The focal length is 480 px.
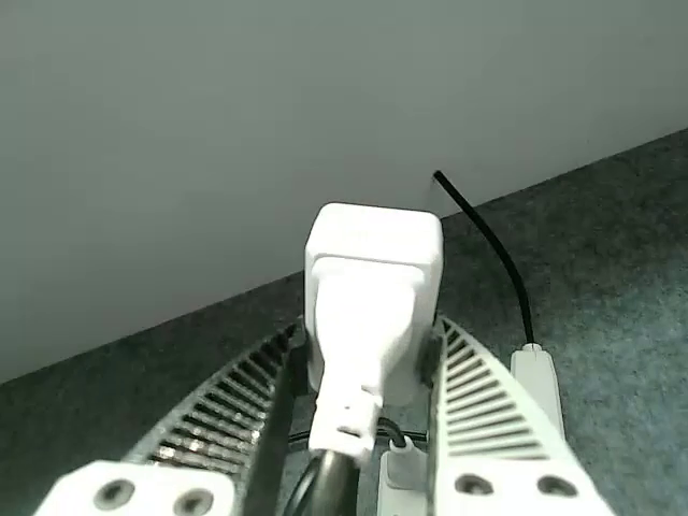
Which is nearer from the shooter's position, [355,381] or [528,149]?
[355,381]

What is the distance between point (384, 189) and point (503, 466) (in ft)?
0.825

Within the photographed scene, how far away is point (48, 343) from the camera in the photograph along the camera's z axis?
1.022ft

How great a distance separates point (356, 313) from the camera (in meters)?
0.108

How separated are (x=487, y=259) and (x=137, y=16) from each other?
0.771 feet

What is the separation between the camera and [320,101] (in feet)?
0.832

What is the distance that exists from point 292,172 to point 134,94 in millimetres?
92

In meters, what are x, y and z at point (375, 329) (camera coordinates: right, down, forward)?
(0.007, 0.015, 0.105)

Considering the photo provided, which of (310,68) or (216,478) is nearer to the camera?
(216,478)

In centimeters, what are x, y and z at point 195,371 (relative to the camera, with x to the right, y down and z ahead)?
(-9.2, 7.0, 30.0)

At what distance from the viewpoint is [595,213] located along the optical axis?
32.5 centimetres

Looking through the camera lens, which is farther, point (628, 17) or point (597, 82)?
point (597, 82)

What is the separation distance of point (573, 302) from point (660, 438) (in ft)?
0.271

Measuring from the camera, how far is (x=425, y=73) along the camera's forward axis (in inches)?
10.25

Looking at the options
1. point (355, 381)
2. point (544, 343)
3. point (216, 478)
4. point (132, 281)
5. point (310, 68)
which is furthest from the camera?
point (132, 281)

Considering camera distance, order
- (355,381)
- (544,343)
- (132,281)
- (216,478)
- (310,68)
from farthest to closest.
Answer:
(132,281) → (544,343) → (310,68) → (355,381) → (216,478)

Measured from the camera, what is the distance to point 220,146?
25.5 cm

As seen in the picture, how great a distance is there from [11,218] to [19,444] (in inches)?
5.50

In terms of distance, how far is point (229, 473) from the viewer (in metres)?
0.079

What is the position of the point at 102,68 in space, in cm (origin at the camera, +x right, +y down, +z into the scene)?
(-10.3, -8.1, 20.8)

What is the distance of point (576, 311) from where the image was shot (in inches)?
11.14

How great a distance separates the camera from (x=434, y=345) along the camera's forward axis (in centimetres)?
11.2

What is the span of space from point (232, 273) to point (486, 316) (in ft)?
0.541
